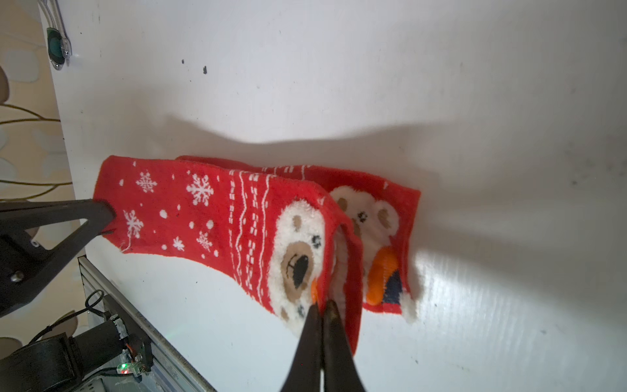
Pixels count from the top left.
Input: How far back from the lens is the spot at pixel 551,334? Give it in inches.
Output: About 3.6 in from the camera.
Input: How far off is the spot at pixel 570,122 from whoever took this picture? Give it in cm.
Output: Estimated at 8.1 cm.
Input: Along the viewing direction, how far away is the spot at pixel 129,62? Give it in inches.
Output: I'd say 9.4 in.
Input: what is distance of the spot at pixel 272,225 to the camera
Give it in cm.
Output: Somewhere near 13.7 cm.
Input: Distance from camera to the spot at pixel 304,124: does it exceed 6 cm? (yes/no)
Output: Yes
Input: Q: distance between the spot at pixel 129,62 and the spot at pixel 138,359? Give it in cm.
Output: approx 43.8 cm
